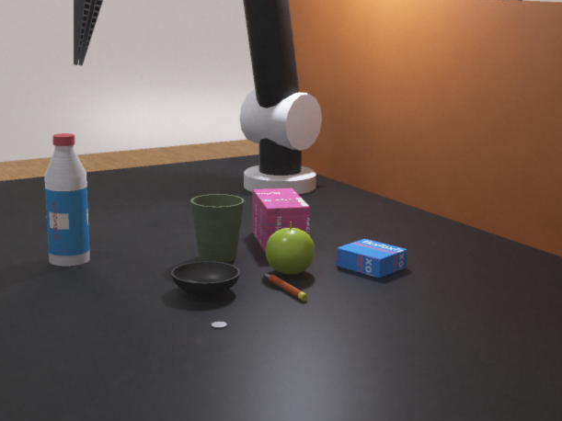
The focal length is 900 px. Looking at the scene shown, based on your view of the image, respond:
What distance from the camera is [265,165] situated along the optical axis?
1.73m

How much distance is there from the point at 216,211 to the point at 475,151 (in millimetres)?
523

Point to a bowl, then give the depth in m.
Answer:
[205, 275], 1.221 m

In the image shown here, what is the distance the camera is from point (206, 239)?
4.246 ft

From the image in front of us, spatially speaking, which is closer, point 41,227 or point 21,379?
point 21,379

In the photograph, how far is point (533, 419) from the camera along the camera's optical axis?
85.5 centimetres

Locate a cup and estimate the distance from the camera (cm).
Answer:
(217,226), 128.3 cm

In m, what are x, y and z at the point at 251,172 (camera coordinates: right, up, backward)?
(-0.057, 0.074, -1.746)

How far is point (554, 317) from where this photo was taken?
1114 mm

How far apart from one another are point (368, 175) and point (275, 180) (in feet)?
0.76

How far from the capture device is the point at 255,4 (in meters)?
1.61

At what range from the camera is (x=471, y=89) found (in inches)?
60.81

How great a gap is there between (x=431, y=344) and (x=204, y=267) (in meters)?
0.35

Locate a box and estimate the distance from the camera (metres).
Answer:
(372, 257), 1.252 metres

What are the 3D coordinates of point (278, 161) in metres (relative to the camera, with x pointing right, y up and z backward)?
(-0.005, 0.094, -1.714)

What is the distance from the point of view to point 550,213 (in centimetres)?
142.7

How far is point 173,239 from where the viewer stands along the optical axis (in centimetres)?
141.9

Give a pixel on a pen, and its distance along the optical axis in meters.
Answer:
[287,287], 1.185 meters

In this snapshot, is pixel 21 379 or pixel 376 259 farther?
pixel 376 259

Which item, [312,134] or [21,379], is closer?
[21,379]

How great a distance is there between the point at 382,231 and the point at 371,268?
23.4cm
